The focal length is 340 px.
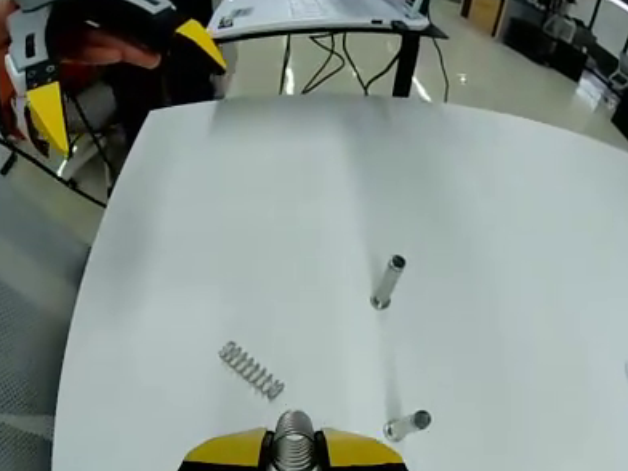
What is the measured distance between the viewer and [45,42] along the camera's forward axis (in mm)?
134

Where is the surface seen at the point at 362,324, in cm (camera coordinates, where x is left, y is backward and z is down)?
(-3.9, -25.7, 6.8)

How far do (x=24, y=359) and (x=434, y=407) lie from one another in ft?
1.160

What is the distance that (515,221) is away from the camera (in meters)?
0.343

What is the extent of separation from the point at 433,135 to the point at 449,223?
16.3 centimetres

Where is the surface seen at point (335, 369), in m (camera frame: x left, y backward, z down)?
(-0.017, -0.233, 0.096)

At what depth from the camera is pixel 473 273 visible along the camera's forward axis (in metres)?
0.294

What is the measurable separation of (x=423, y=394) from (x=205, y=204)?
266 millimetres

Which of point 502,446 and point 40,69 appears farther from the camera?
point 502,446

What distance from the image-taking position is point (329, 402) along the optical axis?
216 mm

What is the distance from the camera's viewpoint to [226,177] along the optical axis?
1.172 ft

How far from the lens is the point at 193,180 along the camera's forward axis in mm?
354

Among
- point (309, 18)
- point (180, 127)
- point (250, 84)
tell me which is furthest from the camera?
point (250, 84)

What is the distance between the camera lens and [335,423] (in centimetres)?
20.7

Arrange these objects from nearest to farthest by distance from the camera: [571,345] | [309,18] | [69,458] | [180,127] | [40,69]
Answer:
[40,69], [69,458], [571,345], [309,18], [180,127]

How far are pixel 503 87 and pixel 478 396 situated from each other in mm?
3197

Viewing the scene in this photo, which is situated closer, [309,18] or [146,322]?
[146,322]

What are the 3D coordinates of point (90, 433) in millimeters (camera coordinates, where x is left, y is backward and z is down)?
(169, -183, 145)

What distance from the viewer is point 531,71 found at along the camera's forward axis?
121.95 inches

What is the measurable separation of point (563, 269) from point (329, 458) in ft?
1.174

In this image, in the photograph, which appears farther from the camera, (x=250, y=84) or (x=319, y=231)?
(x=250, y=84)

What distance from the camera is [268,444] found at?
9.7 centimetres

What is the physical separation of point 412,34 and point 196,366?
0.413 metres
